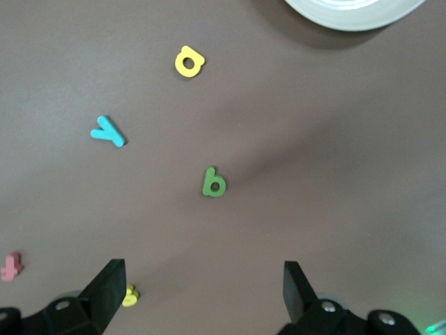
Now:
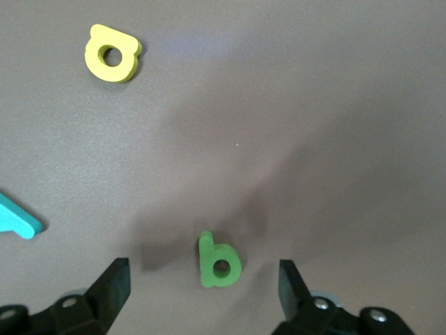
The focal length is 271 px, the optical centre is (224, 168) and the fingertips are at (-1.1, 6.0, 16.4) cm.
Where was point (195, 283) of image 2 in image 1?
[199, 192]
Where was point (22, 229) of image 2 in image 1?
[116, 141]
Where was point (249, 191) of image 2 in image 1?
[239, 150]
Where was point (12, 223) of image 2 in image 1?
[112, 136]
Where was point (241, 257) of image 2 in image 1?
[227, 182]
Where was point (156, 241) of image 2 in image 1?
[182, 165]
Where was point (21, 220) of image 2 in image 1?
[117, 136]
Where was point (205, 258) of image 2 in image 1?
[207, 180]
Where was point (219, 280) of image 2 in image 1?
[212, 192]
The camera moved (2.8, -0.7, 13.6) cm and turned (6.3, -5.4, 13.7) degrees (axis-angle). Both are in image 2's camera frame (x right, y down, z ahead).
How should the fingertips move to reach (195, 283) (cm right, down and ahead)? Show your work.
Match in image 1: (199, 192)
Lens distortion: small
Corrected for the turn = (199, 192) rotated by (-6.3, 5.4, -13.7) degrees = (234, 224)
Disparity in y = 224 - 283 = -59 px
Pixels from centre = 224 - 168 = 56 px
Depth = (focal length * move down - pixels from centre * move ahead) / disparity = (271 * (-0.7) - 56 * 13.6) / (-59) = (-189.7 - 761.6) / (-59) = -951.3 / (-59) = 16.1 cm
Right of the camera = (x - centre x) * depth / focal length = (195 - 224) * 16.1 / 271 = -1.7 cm
Down from the camera = (y - centre y) * depth / focal length = (283 - 168) * 16.1 / 271 = 6.8 cm
Offset = (right, down, depth) - fingertips = (-1.7, 6.8, 16.1) - (-1.1, 6.0, 16.4) = (-0.6, 0.8, -0.3) cm
If I closed now, would that point be between the fingertips? yes
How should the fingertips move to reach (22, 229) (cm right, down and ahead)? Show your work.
Match in image 1: (116, 141)
Lens distortion: small
Corrected for the turn = (116, 141) rotated by (-6.3, 5.4, -13.7) degrees = (145, 194)
Disparity in x = 145 - 22 = 123 px
Pixels from centre = 145 - 224 = -79 px
Depth = (focal length * move right - pixels from centre * move ahead) / disparity = (271 * 2.8 - (-79) * 13.6) / 123 = (758.8 - (-1074.4)) / 123 = 1833.2 / 123 = 14.9 cm
Right of the camera ≈ -11.3 cm
Down from the camera ≈ 3.4 cm
Offset = (right, down, depth) - fingertips = (-11.3, 3.4, 14.9) - (-1.1, 6.0, 16.4) = (-10.2, -2.6, -1.5) cm
If I closed now, would that point be between the fingertips? no
